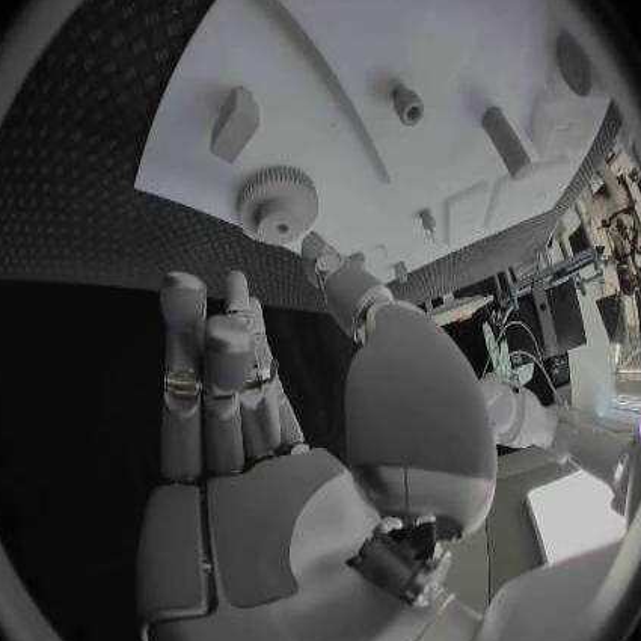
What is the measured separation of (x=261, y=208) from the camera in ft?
0.412

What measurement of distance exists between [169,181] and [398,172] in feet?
0.510

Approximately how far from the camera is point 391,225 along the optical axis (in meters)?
0.208

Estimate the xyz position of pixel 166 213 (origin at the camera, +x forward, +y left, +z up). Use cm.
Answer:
(11.6, 11.2, 6.6)

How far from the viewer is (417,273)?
0.390 m

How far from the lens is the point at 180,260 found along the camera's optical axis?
16.5cm

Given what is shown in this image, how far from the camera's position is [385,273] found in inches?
13.18

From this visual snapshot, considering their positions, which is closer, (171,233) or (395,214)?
(171,233)

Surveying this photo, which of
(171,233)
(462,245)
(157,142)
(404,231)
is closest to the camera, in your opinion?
(157,142)

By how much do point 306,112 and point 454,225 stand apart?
8.66 inches

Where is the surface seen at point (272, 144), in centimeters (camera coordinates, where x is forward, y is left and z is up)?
(10.0, 2.7, 8.3)

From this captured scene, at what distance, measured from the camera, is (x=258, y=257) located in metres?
0.207

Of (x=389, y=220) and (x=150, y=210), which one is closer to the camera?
(x=150, y=210)

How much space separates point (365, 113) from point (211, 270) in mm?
186

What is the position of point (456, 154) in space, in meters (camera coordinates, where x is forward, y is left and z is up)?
(0.114, -0.101, 0.099)

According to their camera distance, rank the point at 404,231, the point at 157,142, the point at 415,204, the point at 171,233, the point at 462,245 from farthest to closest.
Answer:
the point at 462,245
the point at 404,231
the point at 415,204
the point at 171,233
the point at 157,142

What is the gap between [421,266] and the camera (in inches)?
13.68

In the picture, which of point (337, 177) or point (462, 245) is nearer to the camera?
point (337, 177)

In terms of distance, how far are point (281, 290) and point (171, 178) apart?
8.39 inches

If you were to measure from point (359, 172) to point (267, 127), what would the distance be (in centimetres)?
7.3

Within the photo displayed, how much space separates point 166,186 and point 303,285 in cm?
22.5

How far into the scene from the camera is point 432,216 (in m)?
0.188

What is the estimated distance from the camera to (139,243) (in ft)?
0.410
